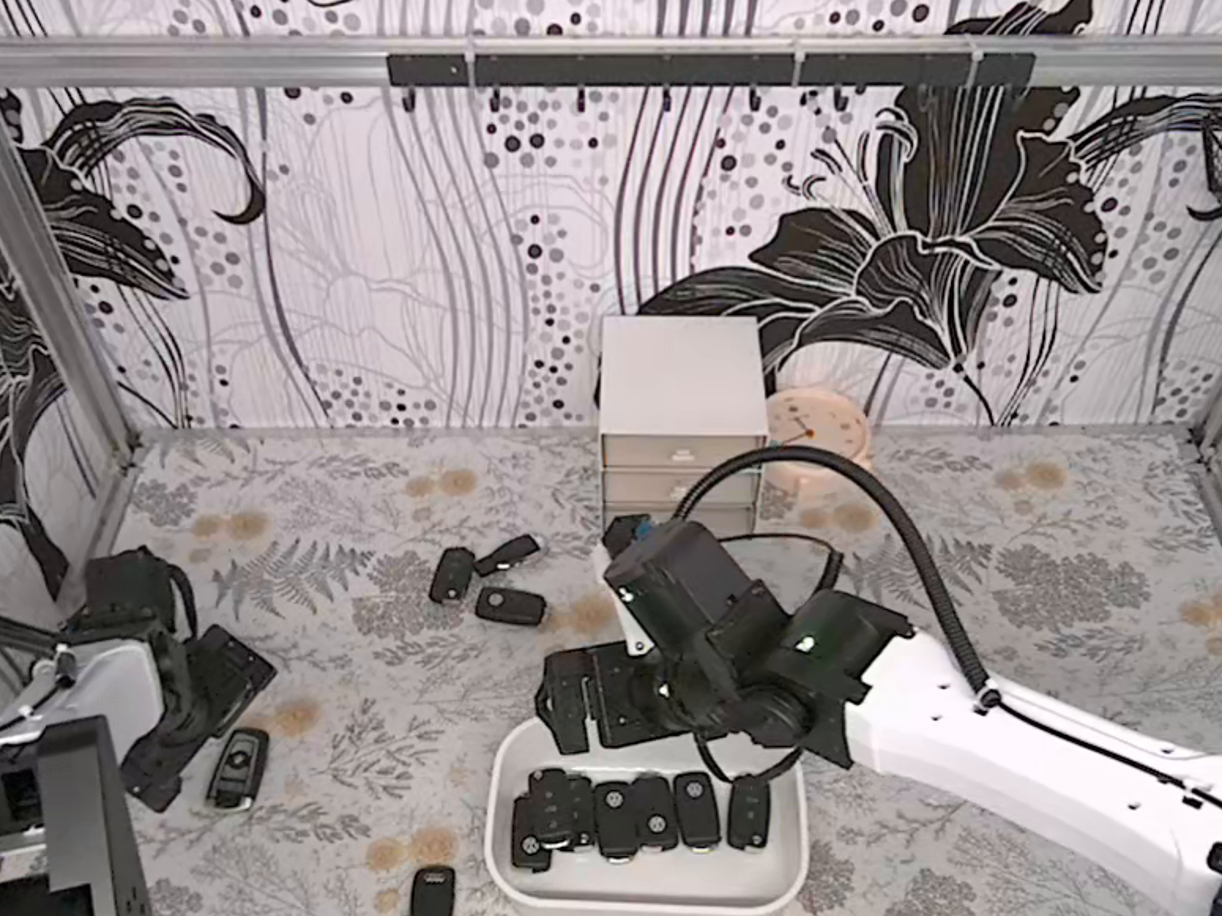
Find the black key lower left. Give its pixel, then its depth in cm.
(579, 789), 95.5 cm
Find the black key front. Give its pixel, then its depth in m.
(617, 808), 0.942 m
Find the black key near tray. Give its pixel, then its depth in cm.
(540, 812), 93.2 cm
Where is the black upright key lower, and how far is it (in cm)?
(434, 889), 90.4 cm
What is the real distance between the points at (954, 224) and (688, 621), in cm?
63.5
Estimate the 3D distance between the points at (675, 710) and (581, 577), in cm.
43.0
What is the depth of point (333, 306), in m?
1.147
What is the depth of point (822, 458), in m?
0.687
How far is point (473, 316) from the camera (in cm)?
116.5
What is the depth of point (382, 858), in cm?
93.7
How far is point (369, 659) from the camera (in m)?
1.056
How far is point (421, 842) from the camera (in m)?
0.943
